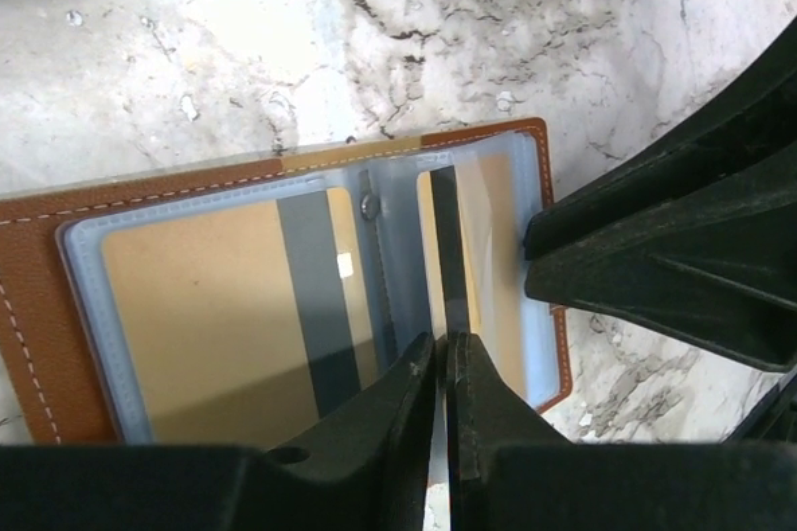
is the brown card holder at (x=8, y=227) left of the jaws
1: No
2: Yes
2
